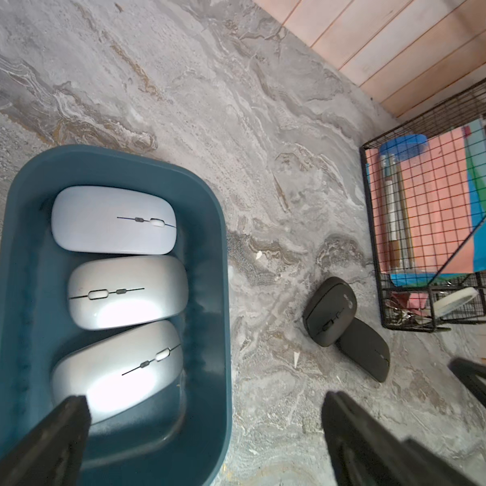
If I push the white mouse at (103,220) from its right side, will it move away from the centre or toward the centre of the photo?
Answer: away from the centre
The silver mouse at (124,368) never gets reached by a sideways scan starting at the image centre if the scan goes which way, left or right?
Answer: right
